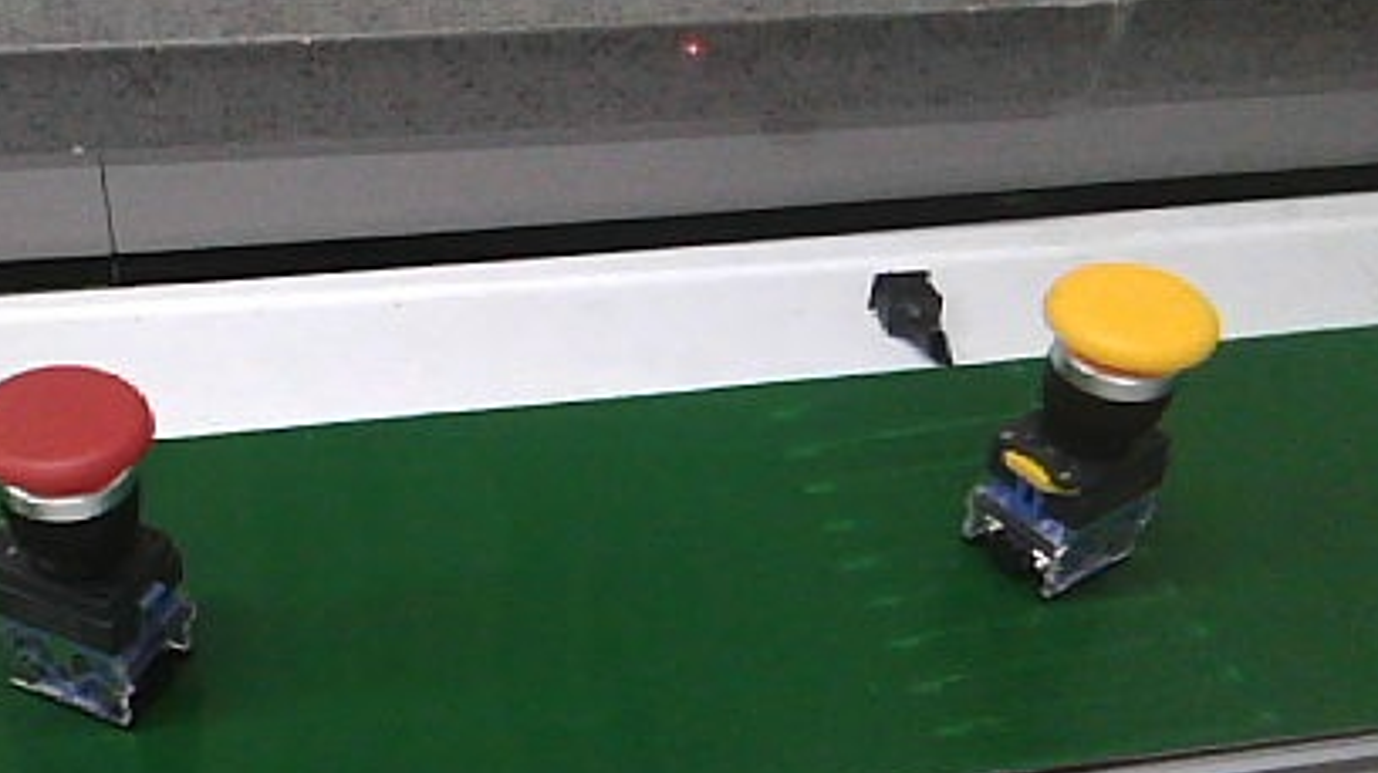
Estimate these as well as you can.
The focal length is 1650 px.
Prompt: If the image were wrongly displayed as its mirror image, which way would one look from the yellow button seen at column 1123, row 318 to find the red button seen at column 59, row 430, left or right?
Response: Right

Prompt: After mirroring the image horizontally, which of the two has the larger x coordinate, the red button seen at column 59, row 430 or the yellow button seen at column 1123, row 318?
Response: The red button

